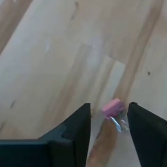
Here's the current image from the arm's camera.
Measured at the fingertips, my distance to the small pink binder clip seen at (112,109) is 0.5cm.
